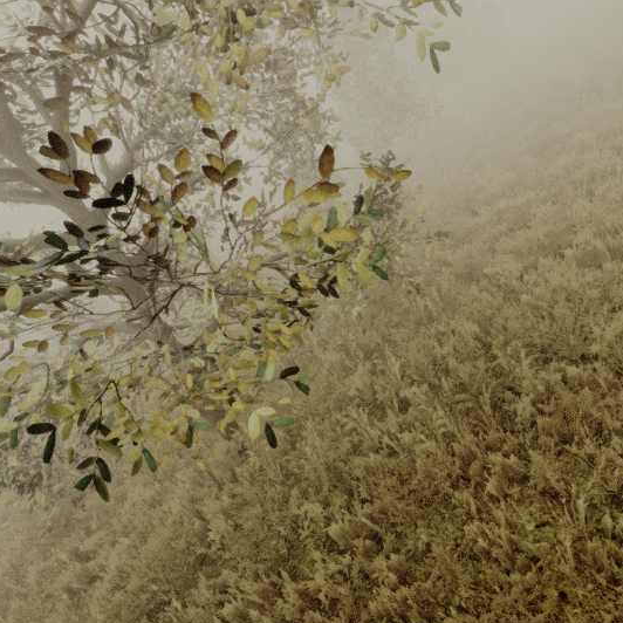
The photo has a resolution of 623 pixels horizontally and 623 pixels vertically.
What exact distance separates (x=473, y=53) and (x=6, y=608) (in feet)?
97.2

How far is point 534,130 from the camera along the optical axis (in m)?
10.0

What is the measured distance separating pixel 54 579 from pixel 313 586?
15.8ft

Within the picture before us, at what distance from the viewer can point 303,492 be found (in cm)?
478

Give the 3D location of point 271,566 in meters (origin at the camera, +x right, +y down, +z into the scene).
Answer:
(-0.42, 2.66, 4.03)

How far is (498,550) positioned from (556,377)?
1.85 metres

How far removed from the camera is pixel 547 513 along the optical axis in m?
3.26

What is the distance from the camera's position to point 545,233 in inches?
219

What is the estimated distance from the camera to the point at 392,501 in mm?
3631

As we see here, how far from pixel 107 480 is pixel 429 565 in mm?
3019

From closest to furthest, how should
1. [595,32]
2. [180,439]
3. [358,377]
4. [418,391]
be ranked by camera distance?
[180,439] < [418,391] < [358,377] < [595,32]

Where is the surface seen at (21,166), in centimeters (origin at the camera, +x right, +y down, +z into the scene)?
(-324, -162, 414)

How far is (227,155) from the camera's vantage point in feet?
11.6

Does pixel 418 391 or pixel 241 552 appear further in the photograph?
pixel 418 391

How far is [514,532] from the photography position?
3276mm

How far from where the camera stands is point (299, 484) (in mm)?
4919

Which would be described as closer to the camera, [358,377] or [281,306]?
[281,306]

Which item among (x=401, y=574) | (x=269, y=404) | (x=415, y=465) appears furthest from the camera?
(x=269, y=404)

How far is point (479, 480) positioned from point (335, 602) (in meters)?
1.75

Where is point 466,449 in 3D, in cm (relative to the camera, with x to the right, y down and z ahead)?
(155, 137, 379)

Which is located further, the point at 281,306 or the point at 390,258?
the point at 390,258

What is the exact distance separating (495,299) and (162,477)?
594 cm

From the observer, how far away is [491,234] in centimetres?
698
